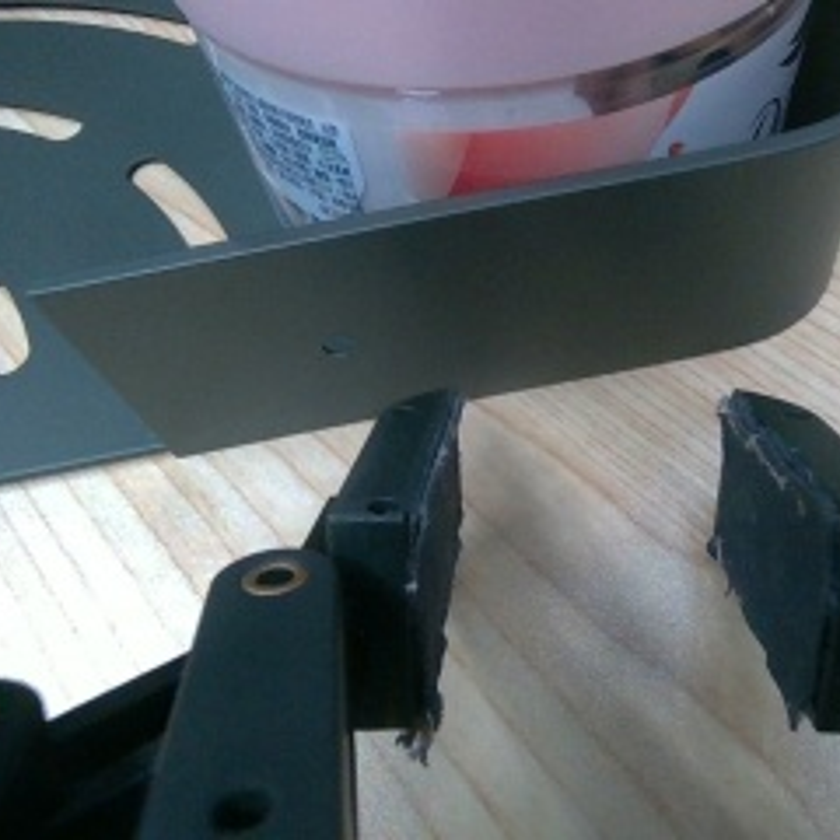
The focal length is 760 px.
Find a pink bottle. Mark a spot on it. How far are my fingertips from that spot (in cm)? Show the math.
Where the fingertips would meet: pixel (576, 478), depth: about 11.2 cm
Pink bottle: pixel (411, 99), depth: about 8.5 cm
Ahead = object depth - fingertip depth = 8.5 - 11.2 = -2.7 cm
Right of the fingertips: about -2.1 cm
Down from the fingertips: about -4.4 cm
Straight-line distance = sqrt(ahead^2 + right^2 + down^2) = sqrt((-2.7)^2 + (-2.1)^2 + (-4.4)^2) = 5.6 cm
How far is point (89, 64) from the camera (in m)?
0.182
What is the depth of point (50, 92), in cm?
17.7
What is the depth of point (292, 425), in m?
0.122
